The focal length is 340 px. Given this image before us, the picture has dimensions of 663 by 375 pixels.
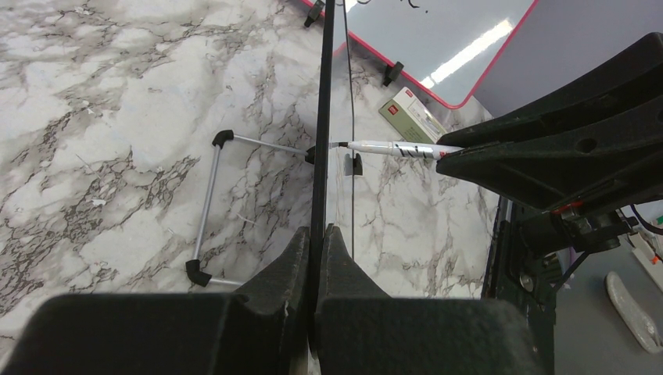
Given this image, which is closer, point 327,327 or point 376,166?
point 327,327

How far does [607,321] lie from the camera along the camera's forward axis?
59.7 cm

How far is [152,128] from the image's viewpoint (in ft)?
1.026

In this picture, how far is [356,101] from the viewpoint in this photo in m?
0.494

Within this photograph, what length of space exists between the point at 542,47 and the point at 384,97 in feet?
1.219

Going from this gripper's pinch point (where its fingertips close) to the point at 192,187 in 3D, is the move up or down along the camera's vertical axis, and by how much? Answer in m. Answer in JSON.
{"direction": "up", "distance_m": 0.023}

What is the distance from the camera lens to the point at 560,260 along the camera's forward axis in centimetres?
60.5

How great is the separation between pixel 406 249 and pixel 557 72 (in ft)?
1.759

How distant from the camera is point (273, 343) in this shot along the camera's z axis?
2.09 inches

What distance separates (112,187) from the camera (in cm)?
27.4

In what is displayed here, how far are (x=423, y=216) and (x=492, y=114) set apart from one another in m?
0.447

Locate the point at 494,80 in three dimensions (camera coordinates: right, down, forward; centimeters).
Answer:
(34.5, -24.1, 72.7)

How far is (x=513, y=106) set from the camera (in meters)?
0.748

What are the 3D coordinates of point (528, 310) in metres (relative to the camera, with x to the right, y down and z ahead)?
(0.280, 0.172, 0.485)

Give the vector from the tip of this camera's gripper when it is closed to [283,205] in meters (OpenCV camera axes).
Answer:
(-0.046, -0.005, 0.202)

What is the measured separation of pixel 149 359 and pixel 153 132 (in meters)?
0.326

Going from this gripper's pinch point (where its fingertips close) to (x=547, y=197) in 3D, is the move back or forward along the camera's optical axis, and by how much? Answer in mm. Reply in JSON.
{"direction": "forward", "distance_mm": 67}

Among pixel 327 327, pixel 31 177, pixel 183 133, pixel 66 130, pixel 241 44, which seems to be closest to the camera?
pixel 327 327

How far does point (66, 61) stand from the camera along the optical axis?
11.71 inches

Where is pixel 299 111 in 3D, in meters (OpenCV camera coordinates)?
(-0.045, -0.100, 0.423)

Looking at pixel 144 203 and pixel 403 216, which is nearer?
pixel 144 203

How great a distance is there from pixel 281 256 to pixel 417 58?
0.501 metres

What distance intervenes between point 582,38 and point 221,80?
0.655 m

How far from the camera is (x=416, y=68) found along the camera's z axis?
0.532 metres

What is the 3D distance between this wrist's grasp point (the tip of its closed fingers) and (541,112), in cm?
15.4

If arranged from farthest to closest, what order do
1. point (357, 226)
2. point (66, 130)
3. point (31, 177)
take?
1. point (357, 226)
2. point (66, 130)
3. point (31, 177)
